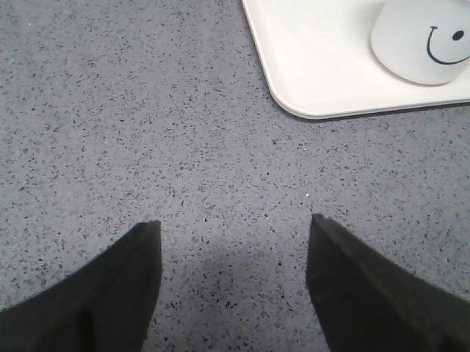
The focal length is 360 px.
how much left or right till im lined up with the white mug at x=420, y=38
I need it in inches. No need to be exact. right 6 inches
How far should the end effector advance along its axis to be level with the white mug at x=420, y=38 (inches)? No need to be exact. 8 inches
